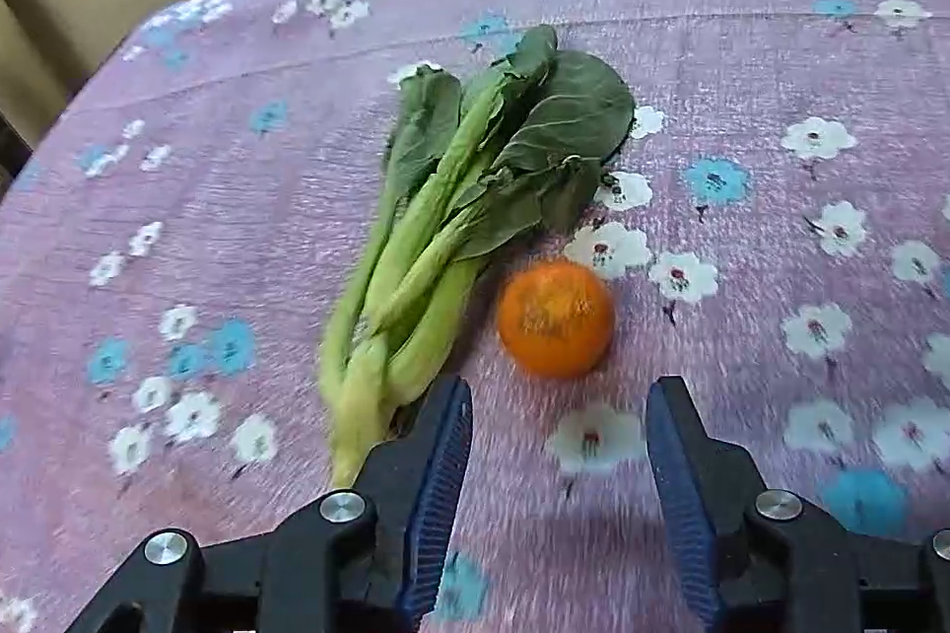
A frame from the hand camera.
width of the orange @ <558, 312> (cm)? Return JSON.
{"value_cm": 3.2}

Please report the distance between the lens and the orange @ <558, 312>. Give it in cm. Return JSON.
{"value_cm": 16.2}

